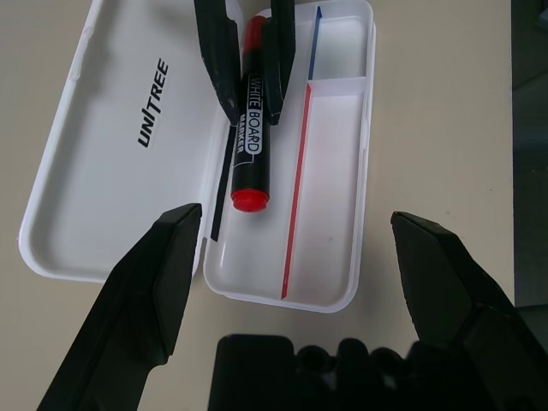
**Question:** Report the depth value at the marker @ column 249, row 128. (in centimeters) Round it.
**Answer:** It's 17 cm away.

**Question:** Could you estimate how much farther pixel column 360, row 17 is from the camera than pixel column 398, row 332 in centimeters? Round it.
**Answer:** Looks like 6 cm.

**Question:** Find the depth of pixel column 71, row 198. (in centimeters) Round it.
**Answer:** I'd estimate 15 cm.

**Question:** please estimate depth for pixel column 388, row 191
(in centimeters) Round it.
**Answer:** Roughly 19 cm.

**Question:** Estimate the distance between the camera and pixel column 479, row 182. (in centimeters) Round it.
**Answer:** 18 cm from the camera.

**Question:** distance from camera to pixel column 313, row 261 in centimeters? Round it.
**Answer:** I'd say 19 cm.

**Question:** Please report the distance between the lens and pixel column 372, row 357. (in centimeters) Round it.
**Answer:** The depth is 6 cm.

